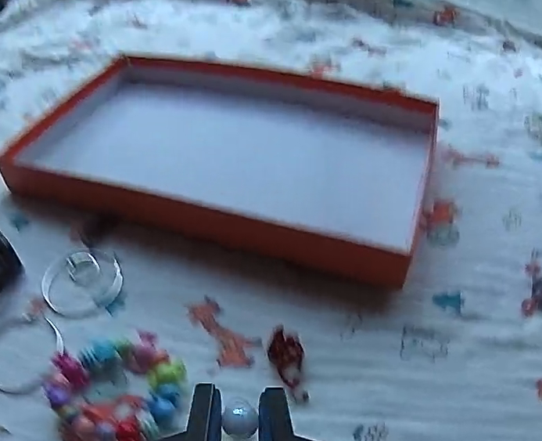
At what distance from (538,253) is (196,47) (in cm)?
40.3

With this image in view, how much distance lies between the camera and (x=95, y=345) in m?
0.227

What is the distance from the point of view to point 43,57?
0.515 metres

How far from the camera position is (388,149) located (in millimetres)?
366

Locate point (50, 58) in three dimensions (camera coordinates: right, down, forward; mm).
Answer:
(-258, -200, 511)

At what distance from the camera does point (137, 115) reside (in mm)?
407

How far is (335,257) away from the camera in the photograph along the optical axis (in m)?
0.259

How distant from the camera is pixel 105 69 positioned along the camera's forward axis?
1.387 ft

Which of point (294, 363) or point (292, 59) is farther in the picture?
point (292, 59)

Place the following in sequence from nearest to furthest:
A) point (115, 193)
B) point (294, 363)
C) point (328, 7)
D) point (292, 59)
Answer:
point (294, 363)
point (115, 193)
point (292, 59)
point (328, 7)

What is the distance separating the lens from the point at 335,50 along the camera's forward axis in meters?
0.499

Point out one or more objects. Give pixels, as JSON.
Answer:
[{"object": "tray", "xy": [425, 193]}, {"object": "beads", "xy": [239, 421]}]

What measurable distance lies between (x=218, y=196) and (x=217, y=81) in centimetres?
15.7

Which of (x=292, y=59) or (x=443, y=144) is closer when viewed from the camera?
(x=443, y=144)

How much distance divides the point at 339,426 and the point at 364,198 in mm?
162

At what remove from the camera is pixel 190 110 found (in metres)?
0.410

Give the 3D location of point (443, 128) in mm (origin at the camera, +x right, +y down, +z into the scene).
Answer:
(150, -82, 397)

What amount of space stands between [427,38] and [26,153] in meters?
0.456
